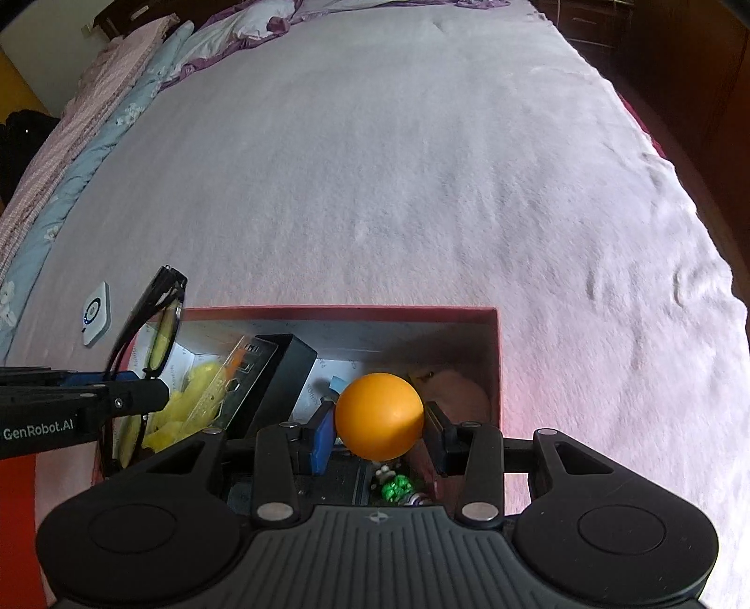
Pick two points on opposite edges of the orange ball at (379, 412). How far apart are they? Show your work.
Real size ≈ 3.4 cm
Opposite edges: (379, 373), (379, 460)
Size in the image = 460 - 373 = 87 px
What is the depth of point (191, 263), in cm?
37.8
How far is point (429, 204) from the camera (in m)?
0.342
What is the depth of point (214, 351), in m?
0.297
